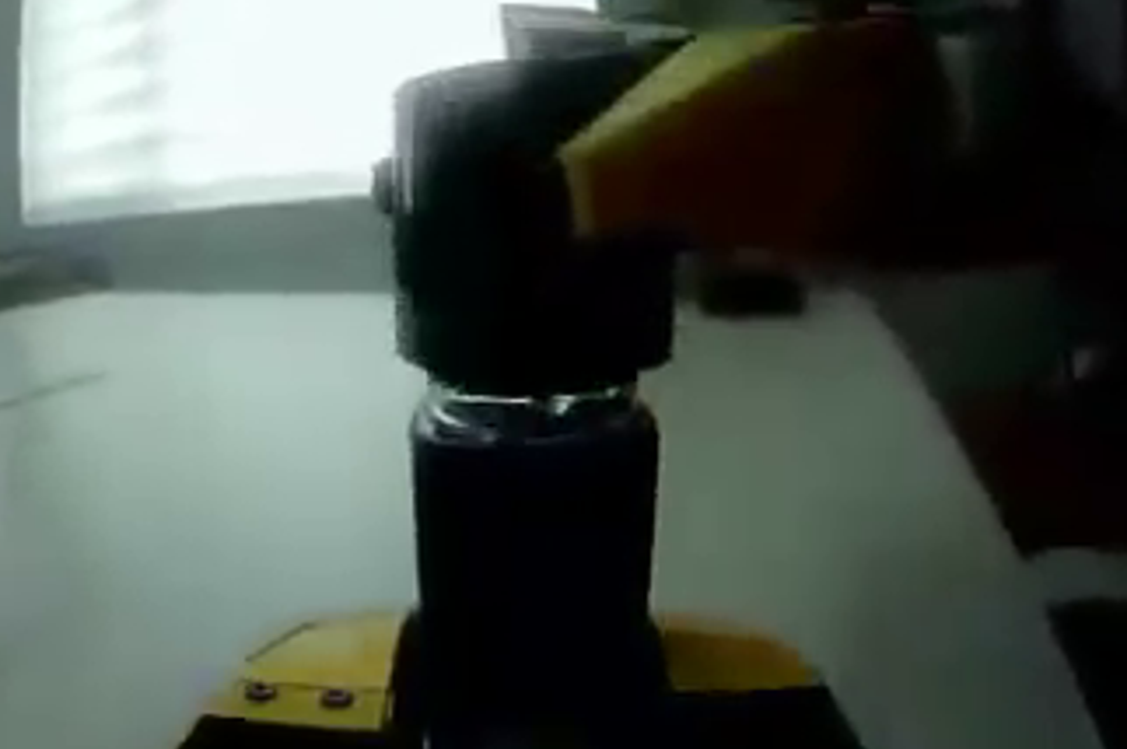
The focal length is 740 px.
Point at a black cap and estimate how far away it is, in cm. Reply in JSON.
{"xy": [519, 306], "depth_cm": 8.2}
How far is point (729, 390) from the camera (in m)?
0.41
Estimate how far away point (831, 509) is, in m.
0.24
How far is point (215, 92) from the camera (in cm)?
159.9
